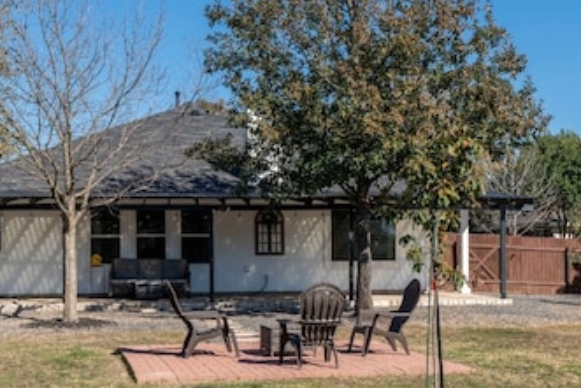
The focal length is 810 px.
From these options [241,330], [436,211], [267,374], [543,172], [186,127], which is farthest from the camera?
[543,172]

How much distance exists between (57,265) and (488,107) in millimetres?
11527

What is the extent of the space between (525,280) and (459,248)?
435 cm

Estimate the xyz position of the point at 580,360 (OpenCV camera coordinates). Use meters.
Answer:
(3.84, 2.22, 10.83)

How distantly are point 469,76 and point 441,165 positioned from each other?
9.23 m

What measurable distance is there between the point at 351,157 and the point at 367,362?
528cm

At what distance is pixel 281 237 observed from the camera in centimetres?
2166

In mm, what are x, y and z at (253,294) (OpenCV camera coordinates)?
(-977, 2649, 21301)

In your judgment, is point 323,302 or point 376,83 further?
point 376,83

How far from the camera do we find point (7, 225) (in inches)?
800

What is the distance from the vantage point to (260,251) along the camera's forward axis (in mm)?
21511

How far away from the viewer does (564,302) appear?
21.9 m

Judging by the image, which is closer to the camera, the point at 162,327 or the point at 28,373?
the point at 28,373

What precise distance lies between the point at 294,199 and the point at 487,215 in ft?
47.0

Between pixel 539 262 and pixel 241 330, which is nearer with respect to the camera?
pixel 241 330

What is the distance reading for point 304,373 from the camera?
950 centimetres

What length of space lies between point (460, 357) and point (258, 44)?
749cm

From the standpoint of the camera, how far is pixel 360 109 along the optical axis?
14.5 metres

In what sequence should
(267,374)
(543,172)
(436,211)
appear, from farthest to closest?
(543,172) → (267,374) → (436,211)

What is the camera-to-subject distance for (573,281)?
26.8 metres

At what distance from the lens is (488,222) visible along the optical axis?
33916 mm

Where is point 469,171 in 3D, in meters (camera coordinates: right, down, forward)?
(1.40, -0.17, 6.46)

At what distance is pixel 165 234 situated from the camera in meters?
21.0
